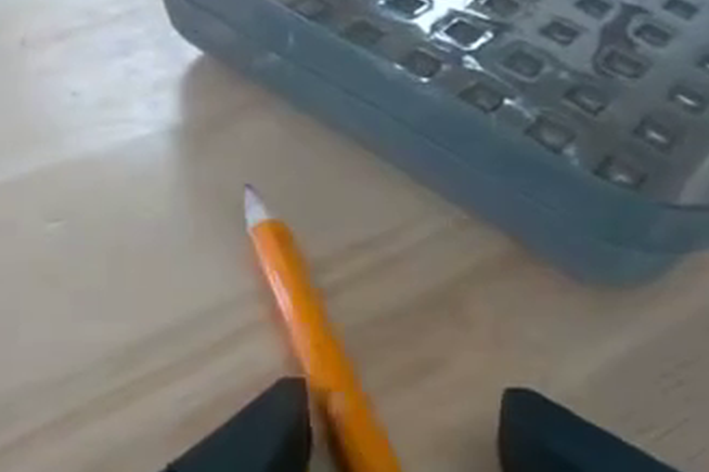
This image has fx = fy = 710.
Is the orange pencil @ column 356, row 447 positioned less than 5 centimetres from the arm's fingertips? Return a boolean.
true
